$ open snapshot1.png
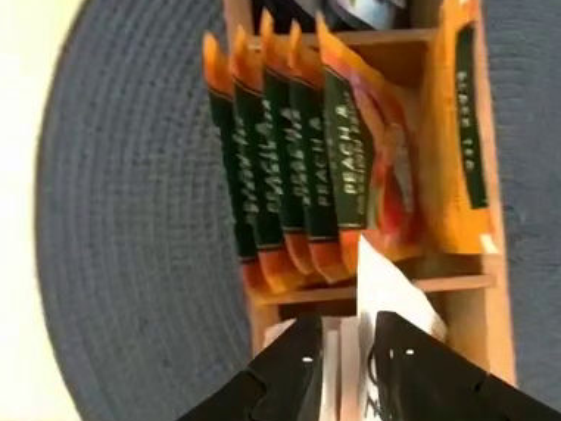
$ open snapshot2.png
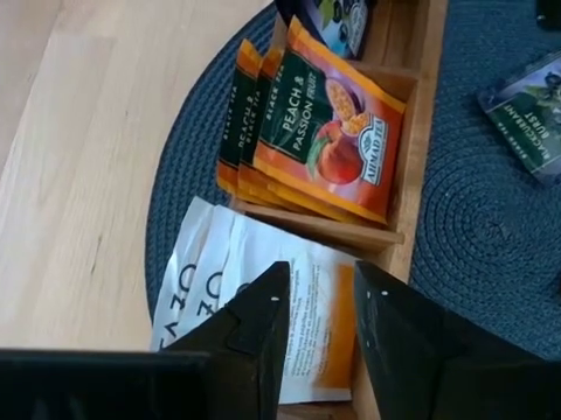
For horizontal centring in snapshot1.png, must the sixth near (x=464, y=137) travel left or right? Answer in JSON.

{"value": "left"}

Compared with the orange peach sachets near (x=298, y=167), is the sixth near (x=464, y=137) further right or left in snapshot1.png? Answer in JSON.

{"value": "right"}

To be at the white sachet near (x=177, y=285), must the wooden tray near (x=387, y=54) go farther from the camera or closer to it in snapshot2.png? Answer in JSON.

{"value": "closer"}

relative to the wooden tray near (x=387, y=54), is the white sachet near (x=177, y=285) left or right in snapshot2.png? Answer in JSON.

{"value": "left"}

